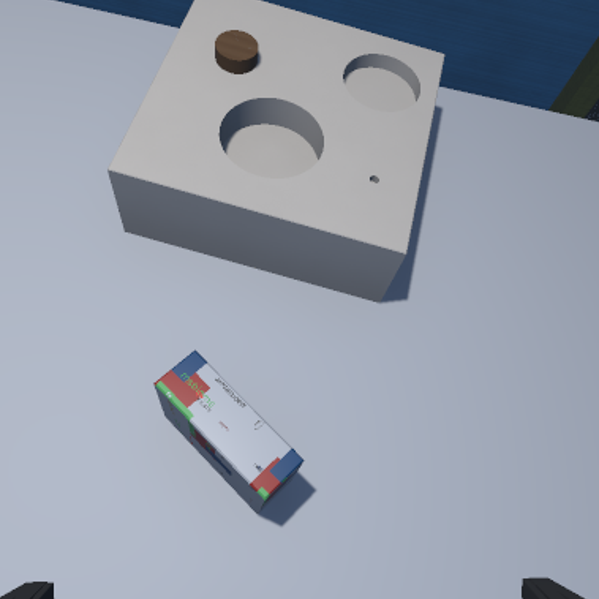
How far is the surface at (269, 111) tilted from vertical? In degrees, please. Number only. 0
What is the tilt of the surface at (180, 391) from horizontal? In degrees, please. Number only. 0
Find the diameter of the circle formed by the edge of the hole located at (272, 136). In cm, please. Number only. 5.5
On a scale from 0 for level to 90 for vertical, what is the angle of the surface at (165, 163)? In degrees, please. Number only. 0
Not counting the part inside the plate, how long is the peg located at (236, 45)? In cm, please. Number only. 0.9
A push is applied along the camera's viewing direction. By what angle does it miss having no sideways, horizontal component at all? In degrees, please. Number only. 30
